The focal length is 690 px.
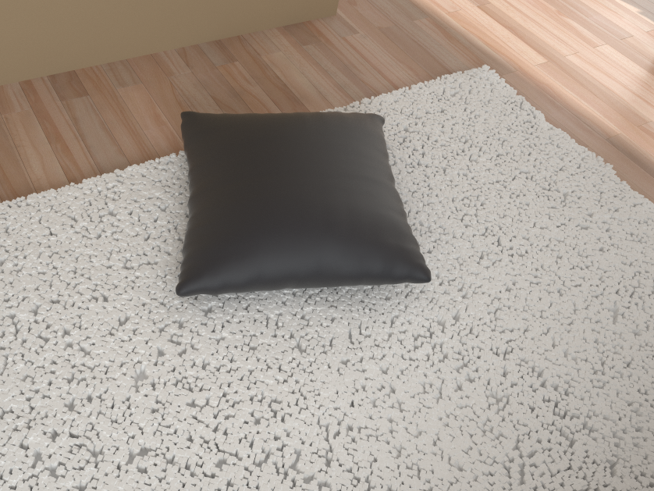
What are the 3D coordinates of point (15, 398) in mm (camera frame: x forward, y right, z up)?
(1362, -610, -298)

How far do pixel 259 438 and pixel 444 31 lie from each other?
5.90 feet

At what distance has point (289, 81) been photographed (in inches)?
88.0

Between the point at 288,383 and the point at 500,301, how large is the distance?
582 millimetres

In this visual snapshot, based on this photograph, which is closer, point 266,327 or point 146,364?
point 146,364

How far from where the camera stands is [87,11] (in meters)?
1.97

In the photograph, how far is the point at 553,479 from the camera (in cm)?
145

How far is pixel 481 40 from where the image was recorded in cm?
260

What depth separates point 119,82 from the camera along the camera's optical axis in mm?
2092

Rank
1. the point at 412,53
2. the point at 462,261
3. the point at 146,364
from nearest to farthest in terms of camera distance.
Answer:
the point at 146,364 < the point at 462,261 < the point at 412,53

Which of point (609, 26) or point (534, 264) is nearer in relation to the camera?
point (534, 264)

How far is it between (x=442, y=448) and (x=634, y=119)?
1.52 meters

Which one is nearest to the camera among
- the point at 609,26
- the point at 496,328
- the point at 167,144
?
the point at 496,328

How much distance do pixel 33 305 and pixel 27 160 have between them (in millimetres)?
507

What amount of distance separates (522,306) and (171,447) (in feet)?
2.94

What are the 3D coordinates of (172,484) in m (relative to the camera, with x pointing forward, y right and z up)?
(1.31, -0.29, -0.44)

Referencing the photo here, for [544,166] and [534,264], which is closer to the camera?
[534,264]

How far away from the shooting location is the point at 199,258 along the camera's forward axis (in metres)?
1.53

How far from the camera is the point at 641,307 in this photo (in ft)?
5.88

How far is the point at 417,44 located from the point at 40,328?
168 centimetres

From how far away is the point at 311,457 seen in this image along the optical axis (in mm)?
1391

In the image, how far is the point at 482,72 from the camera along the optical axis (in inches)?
94.2

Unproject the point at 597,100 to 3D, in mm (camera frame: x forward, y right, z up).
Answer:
(2448, 964, 518)
